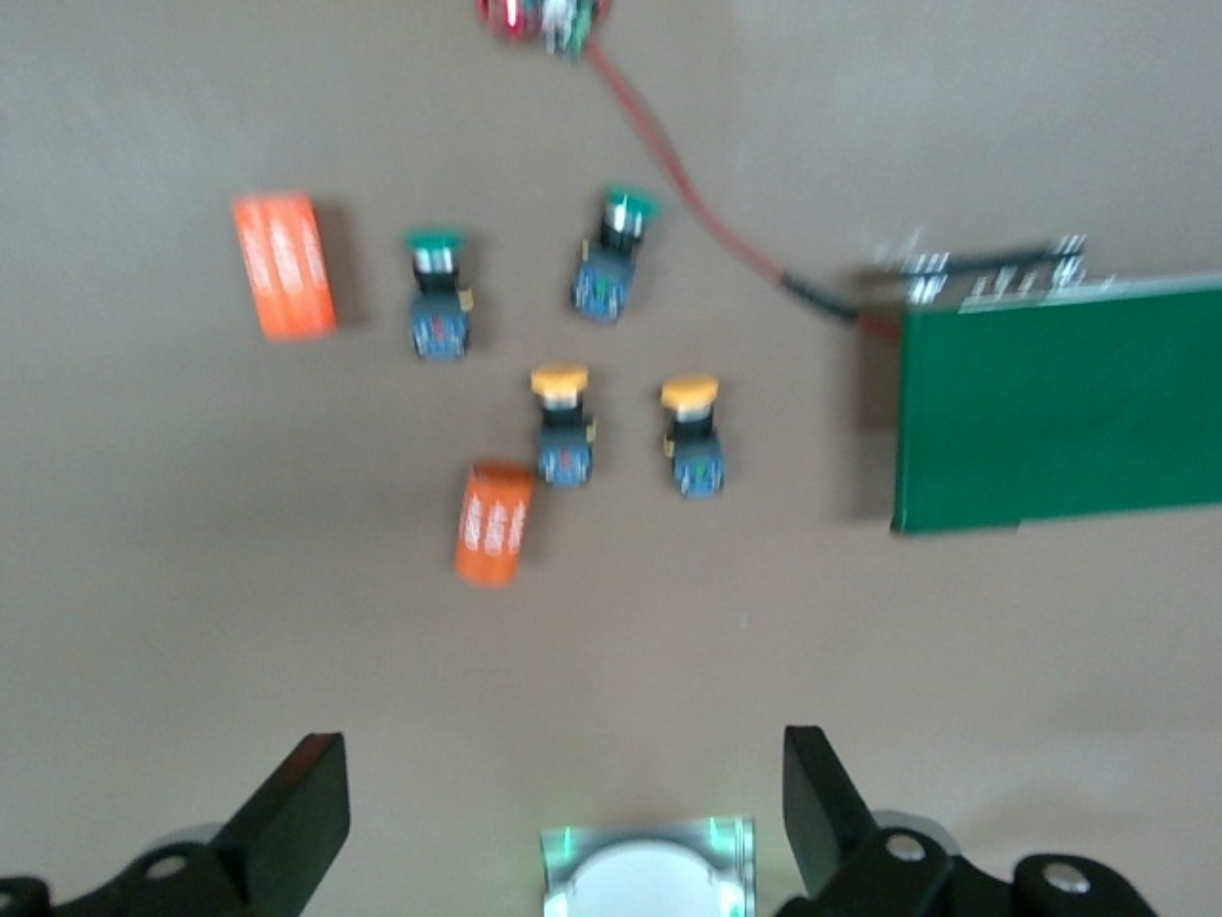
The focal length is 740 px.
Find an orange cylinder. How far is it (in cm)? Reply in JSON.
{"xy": [499, 488], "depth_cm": 50.8}
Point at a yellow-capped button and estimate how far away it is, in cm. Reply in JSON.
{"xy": [684, 392], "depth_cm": 50.1}
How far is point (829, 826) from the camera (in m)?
0.116
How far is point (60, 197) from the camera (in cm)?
47.3
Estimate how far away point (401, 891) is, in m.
0.695
